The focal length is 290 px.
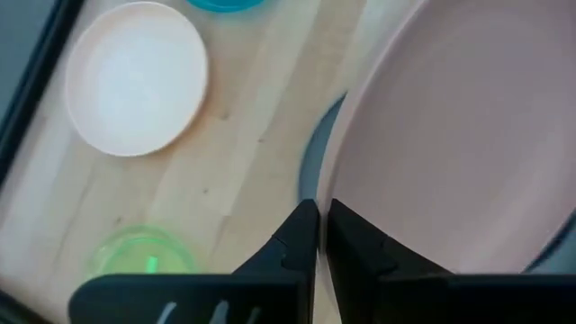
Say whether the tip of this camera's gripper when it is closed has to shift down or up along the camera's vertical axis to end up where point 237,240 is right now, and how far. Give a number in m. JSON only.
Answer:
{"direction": "down", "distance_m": 0.064}

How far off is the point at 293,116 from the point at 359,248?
26.4 centimetres

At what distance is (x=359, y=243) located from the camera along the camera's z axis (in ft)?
0.231

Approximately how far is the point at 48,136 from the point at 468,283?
47.6 centimetres

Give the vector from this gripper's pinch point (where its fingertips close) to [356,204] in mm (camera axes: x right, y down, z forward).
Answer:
(18, -2, 13)

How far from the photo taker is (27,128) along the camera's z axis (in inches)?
14.84

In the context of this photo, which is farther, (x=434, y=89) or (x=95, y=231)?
(x=95, y=231)

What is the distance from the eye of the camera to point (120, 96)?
358mm

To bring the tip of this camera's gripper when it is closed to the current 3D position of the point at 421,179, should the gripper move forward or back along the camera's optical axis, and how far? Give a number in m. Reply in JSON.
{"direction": "forward", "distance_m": 0.025}

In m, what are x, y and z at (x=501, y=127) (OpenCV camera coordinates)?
(0.103, -0.018, 0.140)

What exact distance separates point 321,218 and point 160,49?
34.7cm

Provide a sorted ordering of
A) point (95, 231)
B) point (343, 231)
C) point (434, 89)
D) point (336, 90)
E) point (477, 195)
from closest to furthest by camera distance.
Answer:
point (343, 231) < point (434, 89) < point (477, 195) < point (336, 90) < point (95, 231)

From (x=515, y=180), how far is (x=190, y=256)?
0.305m

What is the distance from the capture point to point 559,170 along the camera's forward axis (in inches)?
6.15

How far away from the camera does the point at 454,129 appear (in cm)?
13.2

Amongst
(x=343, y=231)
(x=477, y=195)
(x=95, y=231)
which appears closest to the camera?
(x=343, y=231)

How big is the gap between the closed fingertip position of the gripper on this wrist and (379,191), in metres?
0.034

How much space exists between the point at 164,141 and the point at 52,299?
0.238m

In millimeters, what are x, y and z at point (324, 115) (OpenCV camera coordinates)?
(36, -53, 313)

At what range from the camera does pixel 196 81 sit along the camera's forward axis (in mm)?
342

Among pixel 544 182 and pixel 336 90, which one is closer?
pixel 544 182

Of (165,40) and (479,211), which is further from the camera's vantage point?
(165,40)

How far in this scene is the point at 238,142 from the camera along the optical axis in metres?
0.329

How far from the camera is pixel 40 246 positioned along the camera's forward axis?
0.360m

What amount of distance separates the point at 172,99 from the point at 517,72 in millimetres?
327

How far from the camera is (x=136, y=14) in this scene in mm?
365

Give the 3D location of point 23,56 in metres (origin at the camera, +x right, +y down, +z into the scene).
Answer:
(-0.344, -0.141, 0.373)
